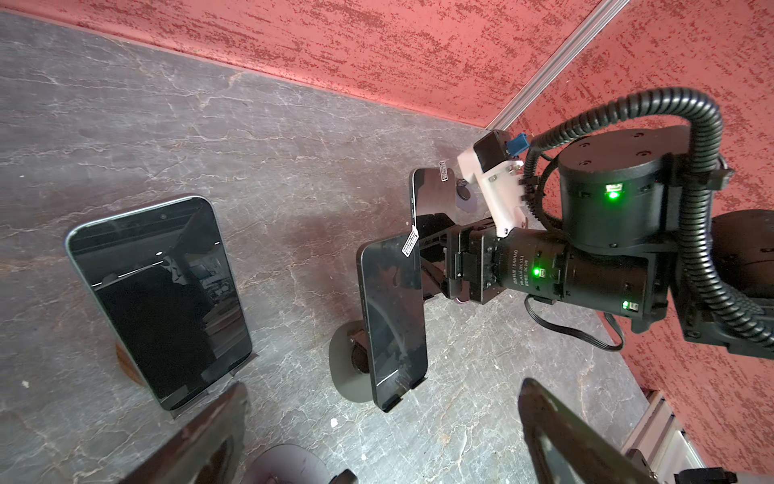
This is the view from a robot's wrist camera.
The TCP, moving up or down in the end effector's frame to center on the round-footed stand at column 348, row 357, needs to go 0.16 m down.
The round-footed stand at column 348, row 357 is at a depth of 0.31 m.
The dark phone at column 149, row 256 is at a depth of 0.16 m.
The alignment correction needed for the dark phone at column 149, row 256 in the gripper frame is 0.14 m left and 0.01 m up.
